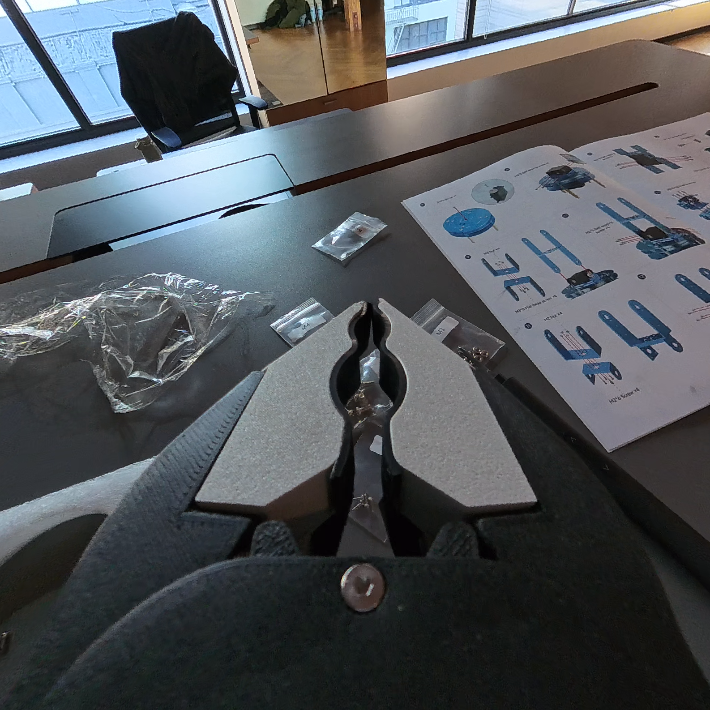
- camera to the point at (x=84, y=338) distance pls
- 29.4 cm
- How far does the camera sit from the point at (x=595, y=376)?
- 22.4 cm
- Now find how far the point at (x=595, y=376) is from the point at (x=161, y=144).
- 245.9 cm
